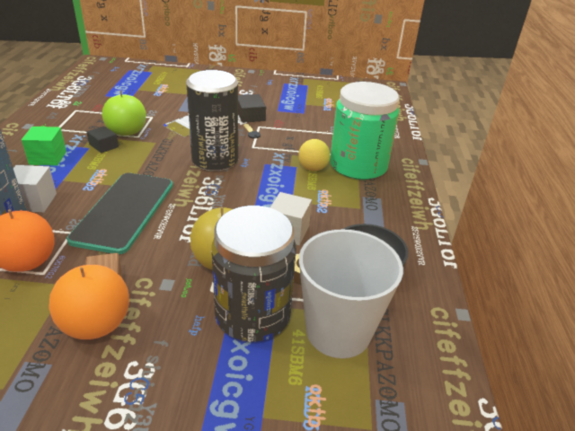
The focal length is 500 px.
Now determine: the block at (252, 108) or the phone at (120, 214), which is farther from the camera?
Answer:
The block
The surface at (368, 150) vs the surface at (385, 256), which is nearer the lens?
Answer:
The surface at (385, 256)
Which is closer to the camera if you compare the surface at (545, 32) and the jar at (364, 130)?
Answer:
The jar at (364, 130)
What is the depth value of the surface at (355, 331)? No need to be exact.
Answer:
42 centimeters
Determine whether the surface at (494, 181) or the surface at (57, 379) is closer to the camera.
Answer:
The surface at (57, 379)
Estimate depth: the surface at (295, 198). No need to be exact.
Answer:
58 centimeters
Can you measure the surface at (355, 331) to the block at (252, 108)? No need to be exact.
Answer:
48 centimeters
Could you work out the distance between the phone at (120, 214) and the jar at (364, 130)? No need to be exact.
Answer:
32 centimeters
